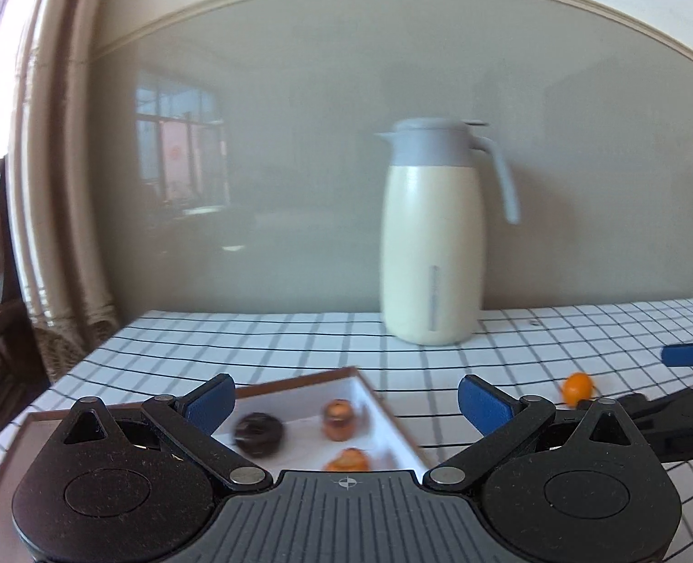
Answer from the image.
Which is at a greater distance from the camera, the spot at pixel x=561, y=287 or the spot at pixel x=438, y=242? Of the spot at pixel x=561, y=287 and the spot at pixel x=438, y=242, the one with the larger depth is the spot at pixel x=561, y=287.
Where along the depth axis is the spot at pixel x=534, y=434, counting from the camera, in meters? Relative to the camera, the spot at pixel x=534, y=434 sits at a depth of 0.072 meters.
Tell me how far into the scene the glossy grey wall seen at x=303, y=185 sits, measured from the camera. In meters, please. The camera sees the glossy grey wall seen at x=303, y=185 at a depth of 0.505 meters.
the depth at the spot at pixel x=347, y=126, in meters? The depth of the spot at pixel x=347, y=126 is 0.473 meters.
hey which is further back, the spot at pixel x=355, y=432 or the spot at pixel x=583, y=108 Of the spot at pixel x=355, y=432 and the spot at pixel x=583, y=108, the more distant from the viewpoint is the spot at pixel x=583, y=108.
